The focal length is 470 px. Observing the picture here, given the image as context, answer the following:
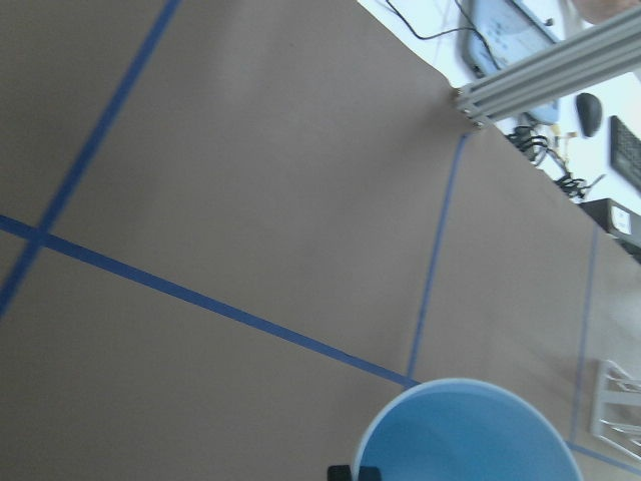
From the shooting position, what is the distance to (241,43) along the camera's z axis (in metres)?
0.455

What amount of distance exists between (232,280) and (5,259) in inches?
6.72

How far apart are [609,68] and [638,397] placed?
0.536 metres

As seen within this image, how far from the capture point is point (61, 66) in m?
0.355

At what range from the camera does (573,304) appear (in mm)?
778

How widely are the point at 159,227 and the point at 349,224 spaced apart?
204 millimetres

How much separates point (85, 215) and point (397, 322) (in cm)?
33.8

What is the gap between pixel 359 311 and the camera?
1.639ft

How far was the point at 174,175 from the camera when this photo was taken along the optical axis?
39.7 centimetres

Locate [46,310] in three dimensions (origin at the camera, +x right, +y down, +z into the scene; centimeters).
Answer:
(-19.4, 4.7, 32.9)

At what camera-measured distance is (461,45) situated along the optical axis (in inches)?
33.37

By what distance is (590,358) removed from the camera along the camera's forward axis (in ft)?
2.608

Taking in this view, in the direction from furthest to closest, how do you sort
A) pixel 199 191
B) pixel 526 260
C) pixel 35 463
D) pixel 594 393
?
pixel 594 393 → pixel 526 260 → pixel 199 191 → pixel 35 463

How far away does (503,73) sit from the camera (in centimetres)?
58.2

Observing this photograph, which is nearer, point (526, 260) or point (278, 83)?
point (278, 83)

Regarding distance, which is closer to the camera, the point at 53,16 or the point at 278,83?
the point at 53,16

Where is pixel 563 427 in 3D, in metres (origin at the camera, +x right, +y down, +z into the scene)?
(0.375, 0.285, 0.718)

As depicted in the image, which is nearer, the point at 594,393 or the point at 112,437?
the point at 112,437

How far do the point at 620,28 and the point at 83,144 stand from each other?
1.723 feet

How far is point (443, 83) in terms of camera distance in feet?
2.084

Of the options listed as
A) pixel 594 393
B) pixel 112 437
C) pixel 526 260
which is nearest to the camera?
pixel 112 437

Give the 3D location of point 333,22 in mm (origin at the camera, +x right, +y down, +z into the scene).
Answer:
(14, -252, 531)

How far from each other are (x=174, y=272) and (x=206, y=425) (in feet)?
0.426
